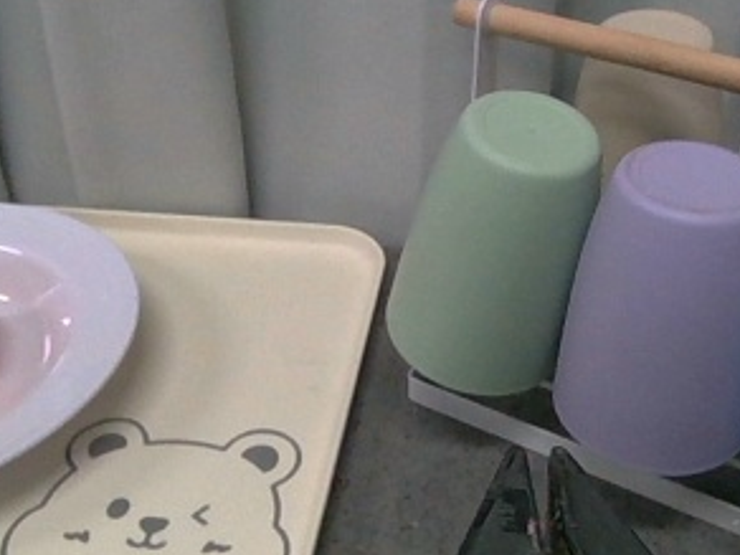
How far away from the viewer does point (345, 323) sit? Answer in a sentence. The depth of point (345, 323) is 53.9 centimetres.
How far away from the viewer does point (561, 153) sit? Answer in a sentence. The depth of point (561, 153) is 35.6 centimetres.
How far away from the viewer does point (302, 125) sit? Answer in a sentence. The depth of point (302, 125) is 57.8 centimetres.
